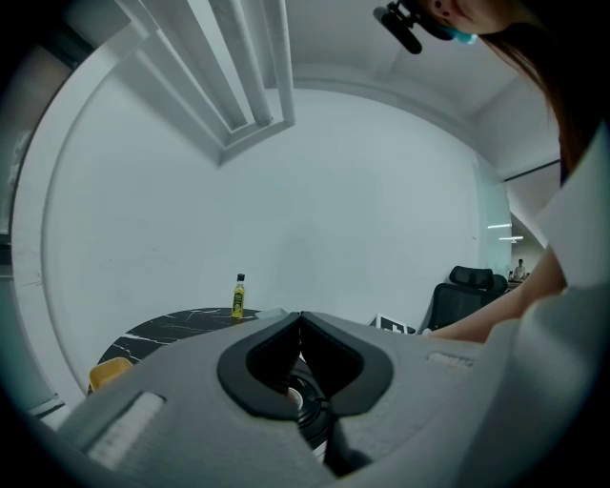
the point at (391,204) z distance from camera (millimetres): 916
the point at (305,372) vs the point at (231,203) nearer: point at (305,372)
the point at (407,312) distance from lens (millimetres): 891
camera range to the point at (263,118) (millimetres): 920
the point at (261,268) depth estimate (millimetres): 942
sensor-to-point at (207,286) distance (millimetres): 951
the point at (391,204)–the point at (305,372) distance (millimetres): 1066
